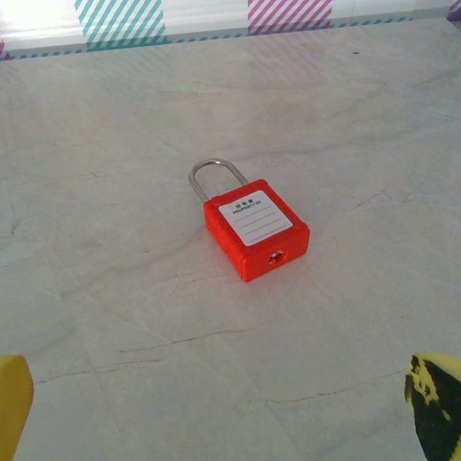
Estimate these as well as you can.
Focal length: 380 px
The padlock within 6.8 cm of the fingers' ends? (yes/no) no
